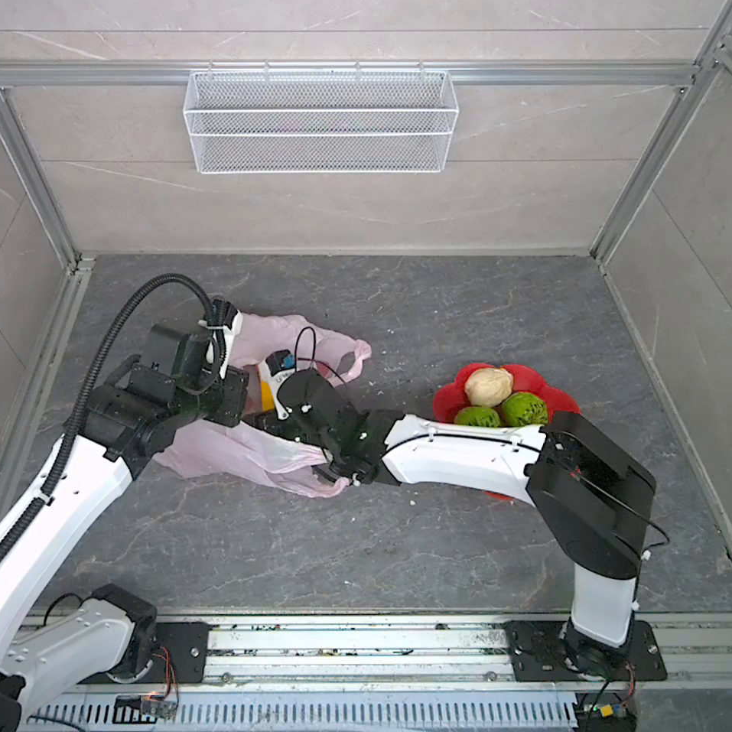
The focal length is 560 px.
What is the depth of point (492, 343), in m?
1.086
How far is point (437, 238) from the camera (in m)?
1.242
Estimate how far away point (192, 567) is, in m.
0.826
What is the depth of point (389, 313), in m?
1.135
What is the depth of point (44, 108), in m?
1.001
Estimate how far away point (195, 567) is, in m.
0.823
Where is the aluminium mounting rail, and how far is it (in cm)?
(248, 655), 76.2 cm
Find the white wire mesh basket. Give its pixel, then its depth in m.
(228, 131), 0.955 m
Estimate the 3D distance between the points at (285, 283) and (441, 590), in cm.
64.3
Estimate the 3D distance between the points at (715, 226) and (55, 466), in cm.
104.7
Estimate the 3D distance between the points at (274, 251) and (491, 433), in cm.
78.1
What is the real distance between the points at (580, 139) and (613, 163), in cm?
10.0
